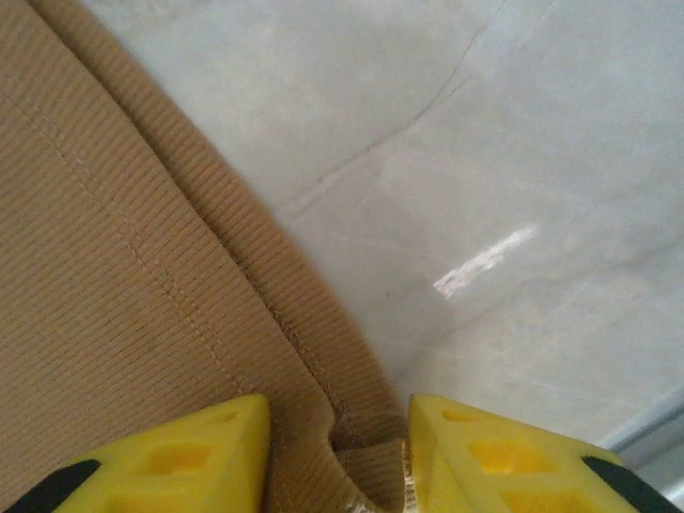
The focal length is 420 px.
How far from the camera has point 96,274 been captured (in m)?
0.087

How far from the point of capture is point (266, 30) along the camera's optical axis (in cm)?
8.4

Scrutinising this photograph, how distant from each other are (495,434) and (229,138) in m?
0.076

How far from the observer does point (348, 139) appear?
0.089 metres

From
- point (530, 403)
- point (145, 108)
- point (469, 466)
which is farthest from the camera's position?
point (530, 403)

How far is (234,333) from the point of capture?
89mm

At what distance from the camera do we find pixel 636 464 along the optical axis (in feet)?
0.363

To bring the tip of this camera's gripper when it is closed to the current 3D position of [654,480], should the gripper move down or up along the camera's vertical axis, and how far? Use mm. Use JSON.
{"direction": "down", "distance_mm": 25}

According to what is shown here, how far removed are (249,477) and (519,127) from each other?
0.090 meters

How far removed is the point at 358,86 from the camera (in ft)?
0.286

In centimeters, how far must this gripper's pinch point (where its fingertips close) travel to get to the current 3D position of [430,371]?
2.5

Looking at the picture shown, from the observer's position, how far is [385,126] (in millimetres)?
89

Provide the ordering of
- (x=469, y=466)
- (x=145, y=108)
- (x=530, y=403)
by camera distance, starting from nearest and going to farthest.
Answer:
1. (x=469, y=466)
2. (x=145, y=108)
3. (x=530, y=403)

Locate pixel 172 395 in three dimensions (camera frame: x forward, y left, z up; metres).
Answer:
(0.091, 0.036, -0.030)

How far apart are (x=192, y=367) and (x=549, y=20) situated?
105 millimetres

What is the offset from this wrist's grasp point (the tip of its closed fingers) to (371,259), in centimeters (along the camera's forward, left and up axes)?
(0.2, -0.7, 3.5)

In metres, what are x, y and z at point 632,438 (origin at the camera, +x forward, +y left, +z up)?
(0.109, -0.078, -0.047)

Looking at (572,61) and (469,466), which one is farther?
(572,61)

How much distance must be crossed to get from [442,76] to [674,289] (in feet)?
0.251

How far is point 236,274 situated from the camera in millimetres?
88

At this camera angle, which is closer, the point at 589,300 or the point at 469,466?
the point at 469,466

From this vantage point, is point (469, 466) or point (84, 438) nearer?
point (469, 466)

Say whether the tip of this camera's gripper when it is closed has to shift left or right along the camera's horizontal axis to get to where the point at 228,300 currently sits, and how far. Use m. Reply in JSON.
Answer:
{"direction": "left", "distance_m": 0.024}

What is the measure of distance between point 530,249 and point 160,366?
0.285ft

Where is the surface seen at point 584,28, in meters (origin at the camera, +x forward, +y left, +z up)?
(0.088, -0.052, 0.049)

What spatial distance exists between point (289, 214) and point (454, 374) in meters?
0.055

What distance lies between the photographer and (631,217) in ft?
0.317
